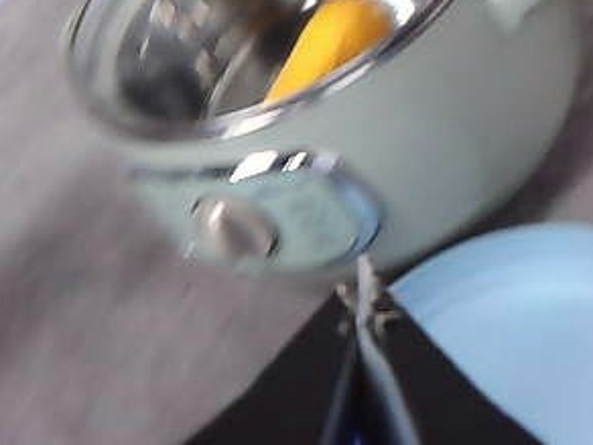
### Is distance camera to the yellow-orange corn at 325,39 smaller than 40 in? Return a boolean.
true

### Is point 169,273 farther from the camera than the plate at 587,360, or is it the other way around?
Point 169,273 lies farther out.

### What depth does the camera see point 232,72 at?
Maybe 54.5 cm.

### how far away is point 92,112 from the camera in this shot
The depth is 44.2 cm.

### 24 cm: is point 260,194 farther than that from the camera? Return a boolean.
true

